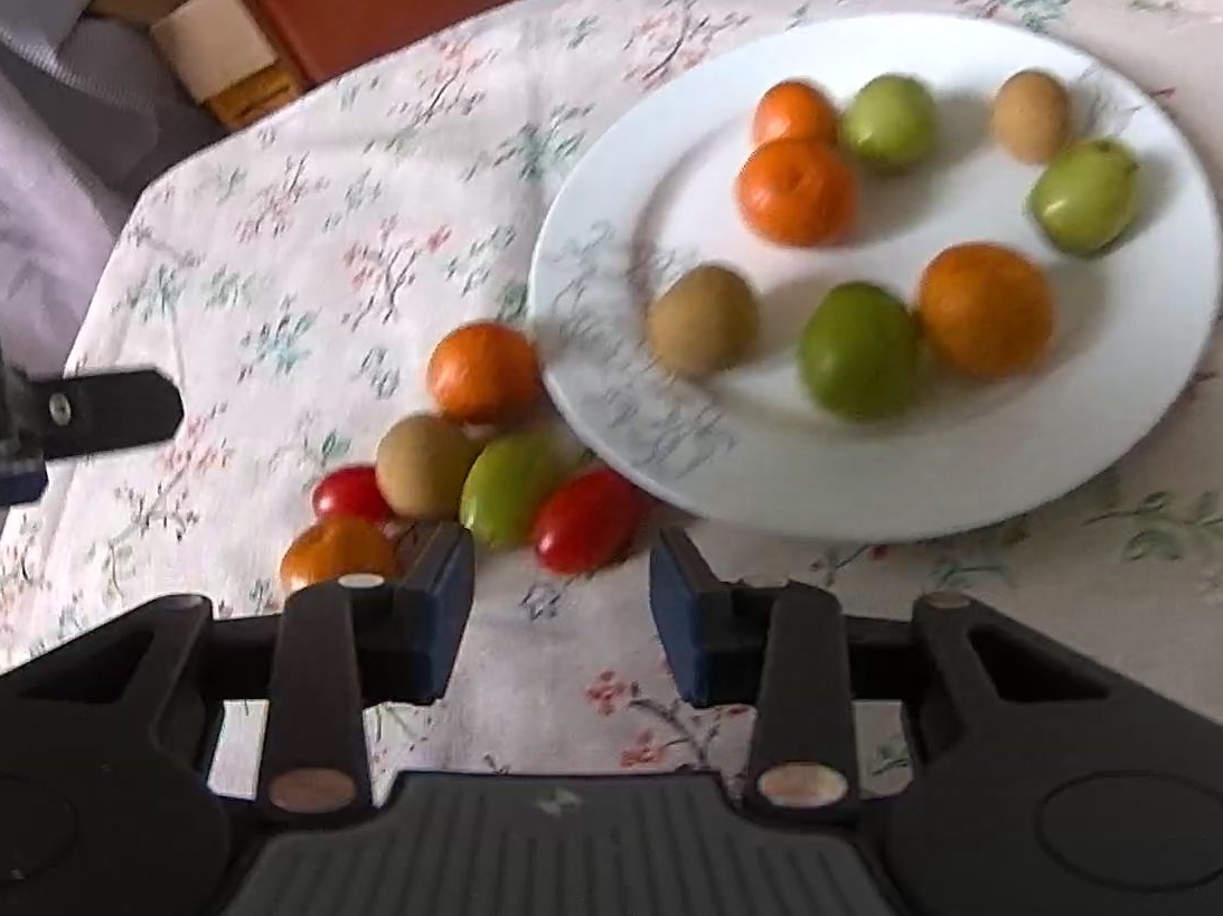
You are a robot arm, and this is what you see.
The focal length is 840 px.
Question: If the red tomato @ (589, 523) and the white plate @ (737, 447) were moved into a crowded drawer, which would need the smaller clear patch, the white plate @ (737, 447) or the red tomato @ (589, 523)?
Options: the white plate | the red tomato
Answer: the red tomato

Question: To tow the green fruit @ (856, 351) further from the centre of the photo, which side of it should the rope be tied to, left or right?
Options: left | right
Answer: right

Question: Someone directly behind the camera, looking where it looks, wants to face the green fruit @ (856, 351). Should they turn right or left?
Options: right | left
Answer: right

Question: The green fruit @ (856, 351) is smaller than the white plate @ (737, 447) in real life: false or true?
Options: true | false
Answer: true

